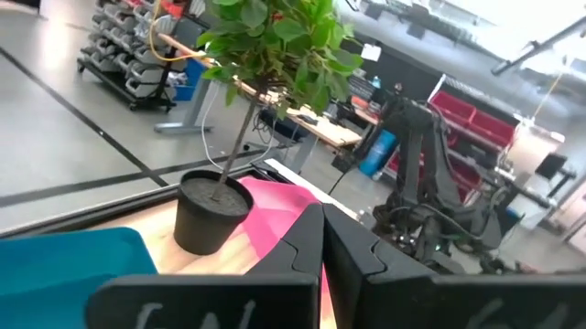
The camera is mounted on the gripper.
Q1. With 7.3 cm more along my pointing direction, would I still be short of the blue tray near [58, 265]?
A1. Yes.

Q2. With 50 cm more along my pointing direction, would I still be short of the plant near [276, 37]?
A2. No.

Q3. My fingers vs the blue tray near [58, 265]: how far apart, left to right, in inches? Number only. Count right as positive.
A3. -10.9

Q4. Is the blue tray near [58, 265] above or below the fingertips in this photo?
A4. Below.

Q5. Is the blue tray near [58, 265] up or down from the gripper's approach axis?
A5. down

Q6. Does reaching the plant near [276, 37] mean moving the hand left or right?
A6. left

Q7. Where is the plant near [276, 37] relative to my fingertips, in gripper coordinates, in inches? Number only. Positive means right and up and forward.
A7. -1.3, 3.1, 10.2

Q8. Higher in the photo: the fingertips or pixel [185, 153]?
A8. Pixel [185, 153].

